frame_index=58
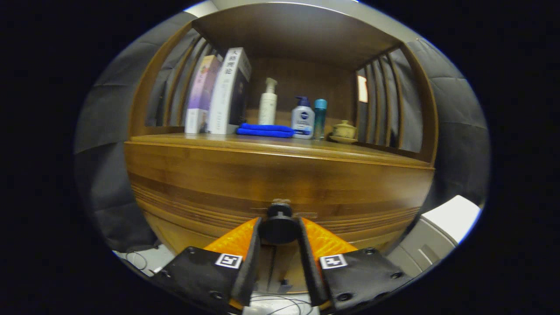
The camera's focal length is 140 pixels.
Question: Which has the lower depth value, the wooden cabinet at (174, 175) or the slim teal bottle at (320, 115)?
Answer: The wooden cabinet

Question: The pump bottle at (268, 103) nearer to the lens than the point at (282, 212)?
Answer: No

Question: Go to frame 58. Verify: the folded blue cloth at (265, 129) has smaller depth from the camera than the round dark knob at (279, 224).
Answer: No

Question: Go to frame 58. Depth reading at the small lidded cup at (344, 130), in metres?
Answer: Around 0.387 m

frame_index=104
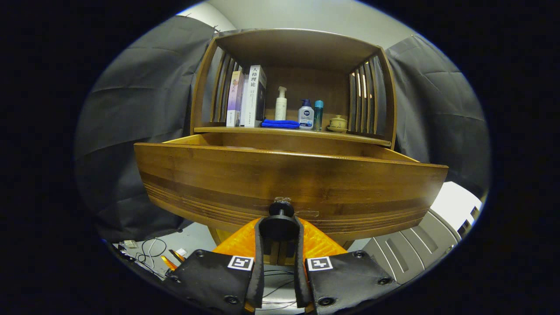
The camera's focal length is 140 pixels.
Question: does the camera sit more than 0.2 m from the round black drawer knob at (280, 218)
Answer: No

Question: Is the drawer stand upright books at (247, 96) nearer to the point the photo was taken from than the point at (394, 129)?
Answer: No

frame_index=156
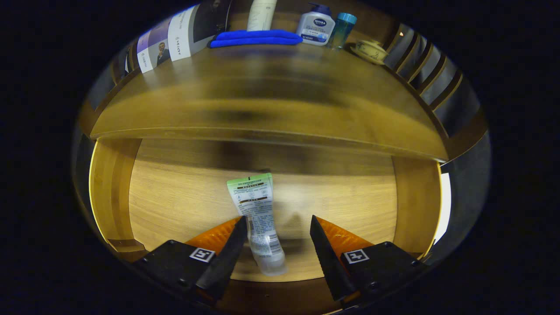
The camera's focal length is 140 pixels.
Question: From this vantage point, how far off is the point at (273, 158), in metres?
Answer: Around 0.196 m

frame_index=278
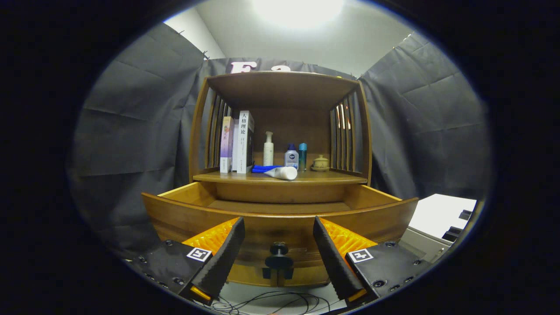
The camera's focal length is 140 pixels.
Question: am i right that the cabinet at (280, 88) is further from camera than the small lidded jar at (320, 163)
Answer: No

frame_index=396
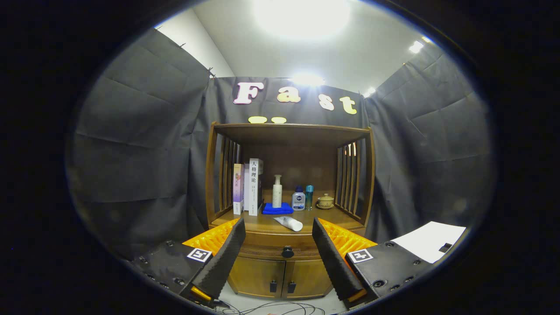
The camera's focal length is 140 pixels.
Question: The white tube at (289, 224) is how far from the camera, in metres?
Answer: Around 0.430 m

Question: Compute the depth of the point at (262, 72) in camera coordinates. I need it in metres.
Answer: Around 1.824 m

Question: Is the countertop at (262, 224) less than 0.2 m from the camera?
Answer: No

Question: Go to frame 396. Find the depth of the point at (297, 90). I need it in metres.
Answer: Around 1.428 m

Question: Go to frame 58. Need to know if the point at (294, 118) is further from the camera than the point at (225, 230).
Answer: Yes

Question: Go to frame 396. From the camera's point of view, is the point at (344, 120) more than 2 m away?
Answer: No

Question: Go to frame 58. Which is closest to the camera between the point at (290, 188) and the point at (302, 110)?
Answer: The point at (290, 188)

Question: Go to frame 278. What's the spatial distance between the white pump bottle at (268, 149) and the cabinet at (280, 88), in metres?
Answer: Around 0.300 m

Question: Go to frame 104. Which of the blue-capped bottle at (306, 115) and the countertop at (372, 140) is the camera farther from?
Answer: The blue-capped bottle

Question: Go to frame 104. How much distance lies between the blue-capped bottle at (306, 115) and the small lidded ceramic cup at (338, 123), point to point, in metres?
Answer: Around 0.138 m

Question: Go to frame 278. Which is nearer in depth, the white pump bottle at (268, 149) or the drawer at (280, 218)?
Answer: The drawer

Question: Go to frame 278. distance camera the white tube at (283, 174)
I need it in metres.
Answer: Around 0.391 m

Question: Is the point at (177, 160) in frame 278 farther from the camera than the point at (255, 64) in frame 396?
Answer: No

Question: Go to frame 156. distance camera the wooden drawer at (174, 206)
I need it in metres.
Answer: Around 0.150 m

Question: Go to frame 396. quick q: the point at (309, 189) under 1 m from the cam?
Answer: Yes

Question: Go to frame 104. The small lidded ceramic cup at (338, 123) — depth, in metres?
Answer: Around 0.531 m

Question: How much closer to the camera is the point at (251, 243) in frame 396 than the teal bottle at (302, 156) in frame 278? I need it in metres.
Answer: 0.238 m

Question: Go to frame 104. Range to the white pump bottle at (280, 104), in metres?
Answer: Around 0.520 m

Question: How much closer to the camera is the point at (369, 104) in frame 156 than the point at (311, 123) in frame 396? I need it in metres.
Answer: 1.269 m

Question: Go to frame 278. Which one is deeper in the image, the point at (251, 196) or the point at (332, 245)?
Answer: The point at (251, 196)

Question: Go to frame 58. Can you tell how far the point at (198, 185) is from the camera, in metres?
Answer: Around 0.144 m

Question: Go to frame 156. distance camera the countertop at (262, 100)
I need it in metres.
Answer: Around 0.082 m

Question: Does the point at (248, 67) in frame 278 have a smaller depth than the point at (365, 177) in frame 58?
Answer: No

